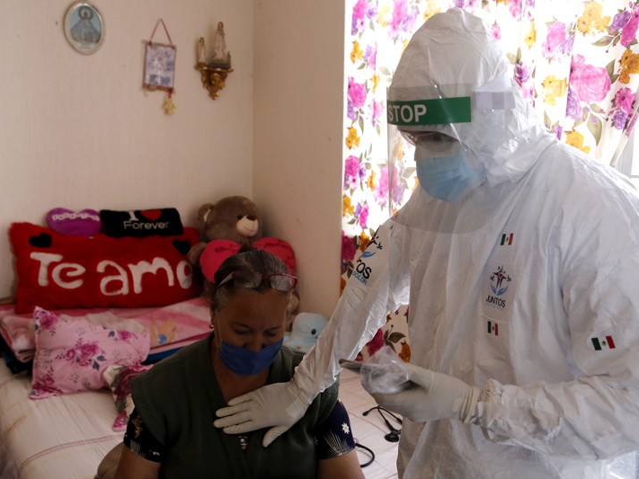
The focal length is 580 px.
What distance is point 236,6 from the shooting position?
3156 mm

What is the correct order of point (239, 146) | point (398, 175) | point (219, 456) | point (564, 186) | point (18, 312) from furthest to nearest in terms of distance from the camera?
point (239, 146) > point (18, 312) > point (398, 175) > point (219, 456) > point (564, 186)

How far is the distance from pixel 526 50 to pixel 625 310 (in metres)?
1.13

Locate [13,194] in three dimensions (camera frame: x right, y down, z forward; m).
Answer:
(-1.38, -0.20, 2.62)

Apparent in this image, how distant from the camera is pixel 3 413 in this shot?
2094mm

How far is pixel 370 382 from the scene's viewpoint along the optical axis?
3.52ft

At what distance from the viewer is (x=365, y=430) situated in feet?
6.78

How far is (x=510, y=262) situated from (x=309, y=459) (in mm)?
631

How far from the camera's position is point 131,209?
9.72ft

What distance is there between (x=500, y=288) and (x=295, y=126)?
201cm

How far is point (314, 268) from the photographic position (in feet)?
9.41

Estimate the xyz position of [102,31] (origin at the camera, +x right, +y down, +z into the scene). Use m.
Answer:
(-1.03, -0.99, 2.75)

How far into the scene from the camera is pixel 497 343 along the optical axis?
1083 mm

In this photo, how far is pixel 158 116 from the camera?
9.79 ft

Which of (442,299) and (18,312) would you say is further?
(18,312)

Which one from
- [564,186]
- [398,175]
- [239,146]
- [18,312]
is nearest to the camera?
[564,186]

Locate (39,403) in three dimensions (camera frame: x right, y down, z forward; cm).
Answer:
(-103, 60, 213)

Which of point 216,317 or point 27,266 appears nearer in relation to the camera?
point 216,317

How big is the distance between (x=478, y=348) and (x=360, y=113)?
5.25ft

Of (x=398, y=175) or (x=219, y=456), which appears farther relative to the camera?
(x=398, y=175)

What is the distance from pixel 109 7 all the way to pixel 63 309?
1433 millimetres

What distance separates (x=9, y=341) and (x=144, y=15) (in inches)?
64.9

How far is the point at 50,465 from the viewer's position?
1.75 m
